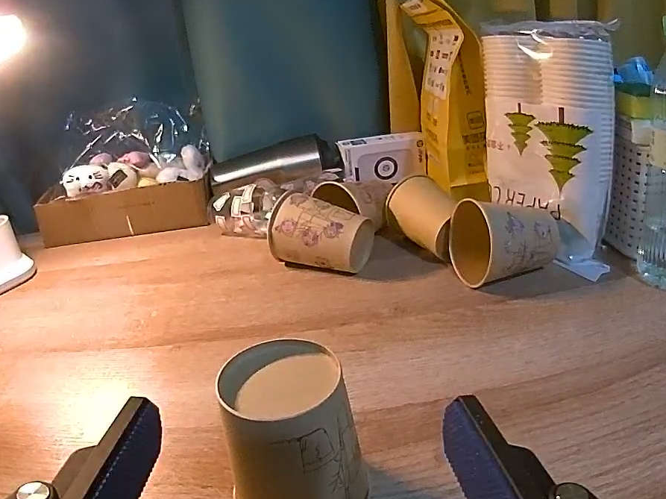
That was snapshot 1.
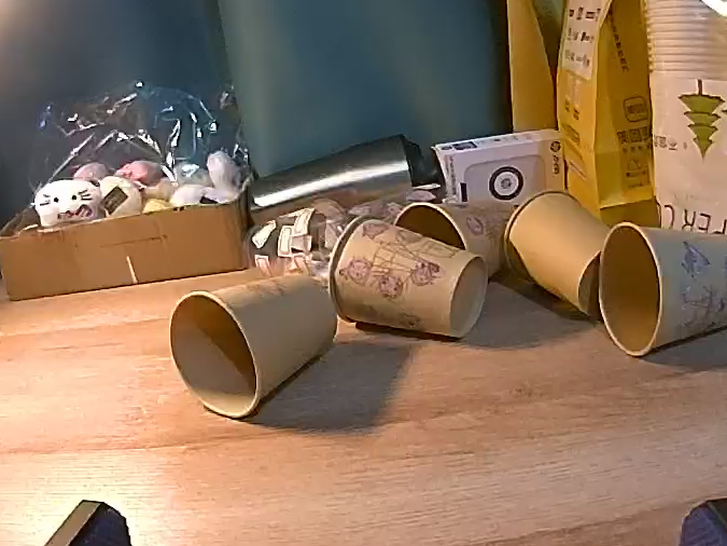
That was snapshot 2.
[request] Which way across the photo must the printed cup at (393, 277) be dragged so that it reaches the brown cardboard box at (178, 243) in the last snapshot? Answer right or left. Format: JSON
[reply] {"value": "left"}
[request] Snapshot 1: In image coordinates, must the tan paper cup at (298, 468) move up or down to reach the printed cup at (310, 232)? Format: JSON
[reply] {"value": "up"}
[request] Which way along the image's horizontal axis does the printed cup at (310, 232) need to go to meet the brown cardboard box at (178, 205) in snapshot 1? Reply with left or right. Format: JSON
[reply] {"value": "left"}
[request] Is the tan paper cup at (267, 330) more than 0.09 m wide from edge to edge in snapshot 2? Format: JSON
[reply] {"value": false}
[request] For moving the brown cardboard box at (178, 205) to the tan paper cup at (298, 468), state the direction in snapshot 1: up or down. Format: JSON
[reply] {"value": "down"}
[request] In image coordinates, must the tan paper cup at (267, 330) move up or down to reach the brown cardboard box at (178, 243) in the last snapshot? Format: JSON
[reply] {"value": "up"}
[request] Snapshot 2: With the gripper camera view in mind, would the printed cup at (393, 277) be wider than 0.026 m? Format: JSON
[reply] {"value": true}
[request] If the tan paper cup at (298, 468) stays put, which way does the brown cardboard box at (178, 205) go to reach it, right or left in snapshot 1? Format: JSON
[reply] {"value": "right"}
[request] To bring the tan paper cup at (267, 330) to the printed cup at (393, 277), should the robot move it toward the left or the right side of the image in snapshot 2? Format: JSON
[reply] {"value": "right"}
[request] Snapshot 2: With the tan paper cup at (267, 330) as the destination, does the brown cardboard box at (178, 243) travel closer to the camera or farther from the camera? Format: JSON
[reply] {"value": "closer"}
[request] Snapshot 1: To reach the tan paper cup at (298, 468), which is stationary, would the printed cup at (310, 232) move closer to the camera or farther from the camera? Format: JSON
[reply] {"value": "closer"}
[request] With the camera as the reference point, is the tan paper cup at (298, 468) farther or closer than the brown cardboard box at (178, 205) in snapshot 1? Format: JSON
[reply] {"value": "closer"}
